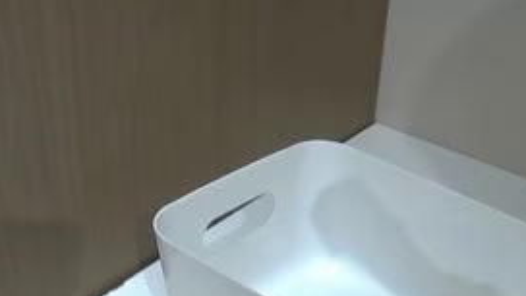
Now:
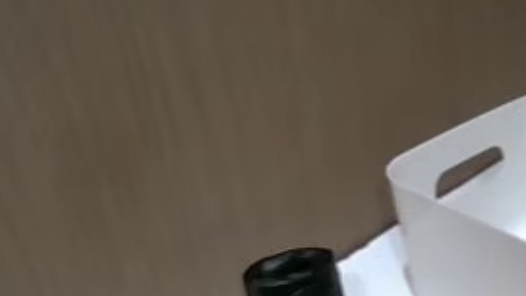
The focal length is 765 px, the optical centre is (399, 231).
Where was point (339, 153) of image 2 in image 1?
[96, 190]
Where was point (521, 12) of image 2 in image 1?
[296, 46]
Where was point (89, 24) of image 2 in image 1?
out of view
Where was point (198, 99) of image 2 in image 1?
out of view
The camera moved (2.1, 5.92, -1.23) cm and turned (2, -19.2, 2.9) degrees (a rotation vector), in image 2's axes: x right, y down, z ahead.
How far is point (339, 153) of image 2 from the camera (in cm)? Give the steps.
Match in image 1: (96, 190)
Lens distortion: small
With the camera's turn undone = (96, 190) rotated by (-2, 19.2, -2.9) degrees = (366, 227)
Shift in y = 227 − 153 = 74 px
Pixels from centre = 227 − 231 = -4 px
Depth = (focal length × move down − pixels from centre × move ahead) ÷ shift = (765 × 5.92 − (-4) × (-1.23)) ÷ 74 = (4528.8 − 4.92) ÷ 74 = 4523.88 ÷ 74 = 61.1 cm
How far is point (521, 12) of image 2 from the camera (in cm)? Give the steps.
Match in image 1: (296, 46)
Lens distortion: small
With the camera's turn undone = (296, 46) rotated by (-2, 19.2, -2.9) degrees = (546, 72)
Shift in y = 72 − 12 = 60 px
Pixels from centre = 72 − 231 = -159 px
Depth = (focal length × move down − pixels from centre × move ahead) ÷ shift = (765 × 5.92 − (-159) × (-1.23)) ÷ 60 = (4528.8 − 195.57) ÷ 60 = 4333.23 ÷ 60 = 72.2 cm
